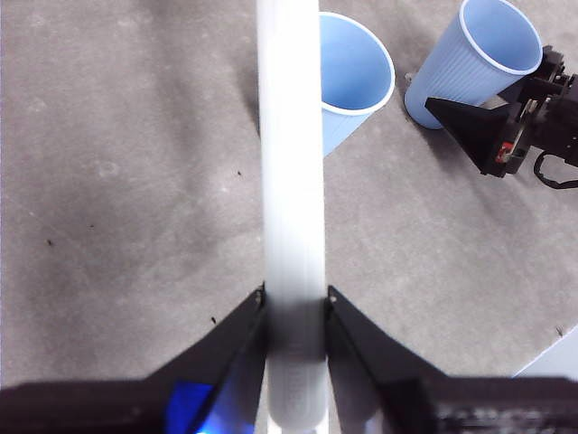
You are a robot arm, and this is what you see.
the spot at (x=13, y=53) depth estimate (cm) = 32
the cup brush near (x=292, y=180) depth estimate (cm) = 12
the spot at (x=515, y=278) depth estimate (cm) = 39
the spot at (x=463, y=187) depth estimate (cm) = 41
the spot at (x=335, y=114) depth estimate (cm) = 26
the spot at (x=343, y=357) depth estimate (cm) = 10
